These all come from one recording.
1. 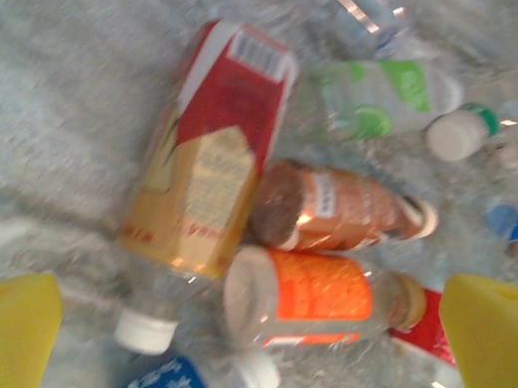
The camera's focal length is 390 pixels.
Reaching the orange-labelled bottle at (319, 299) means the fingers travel 4 centimeters right, 10 centimeters down and 10 centimeters forward.
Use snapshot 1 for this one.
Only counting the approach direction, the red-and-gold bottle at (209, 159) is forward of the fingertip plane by 11 centimeters.
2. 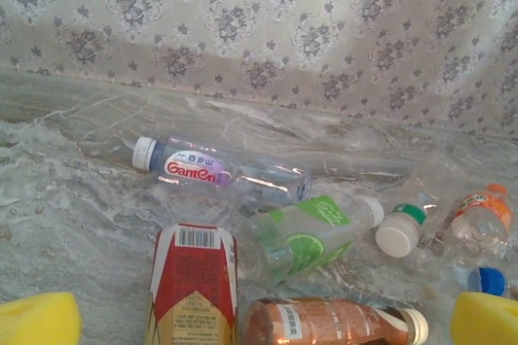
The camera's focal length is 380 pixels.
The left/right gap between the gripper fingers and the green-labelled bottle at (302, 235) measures 3 centimeters right.
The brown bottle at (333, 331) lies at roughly 28 centimeters from the camera.
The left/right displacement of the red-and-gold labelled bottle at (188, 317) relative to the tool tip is 5 centimeters left.
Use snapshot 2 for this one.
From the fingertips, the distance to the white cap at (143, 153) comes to 31 centimeters.
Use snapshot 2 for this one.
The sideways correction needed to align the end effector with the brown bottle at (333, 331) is 5 centimeters right.
